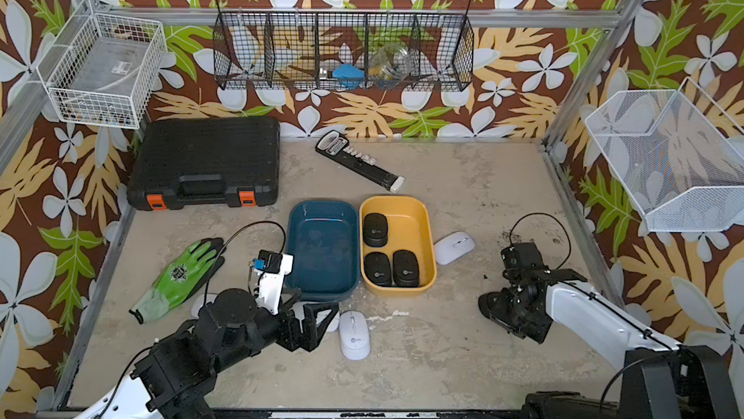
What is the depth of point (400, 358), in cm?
84.9
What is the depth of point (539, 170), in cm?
118.1
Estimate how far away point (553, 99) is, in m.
1.161
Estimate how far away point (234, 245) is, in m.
0.999
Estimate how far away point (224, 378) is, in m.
0.824
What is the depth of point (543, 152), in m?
1.240
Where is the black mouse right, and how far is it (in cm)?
(404, 266), 94.9 cm
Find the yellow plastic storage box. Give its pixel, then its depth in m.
(397, 255), 0.974 m
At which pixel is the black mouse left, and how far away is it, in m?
(375, 224), 1.022 m
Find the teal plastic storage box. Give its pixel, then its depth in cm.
(323, 233), 103.5 cm
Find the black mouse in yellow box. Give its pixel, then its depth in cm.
(378, 269), 93.7 cm
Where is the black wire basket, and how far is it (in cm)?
(351, 43), 98.7 cm
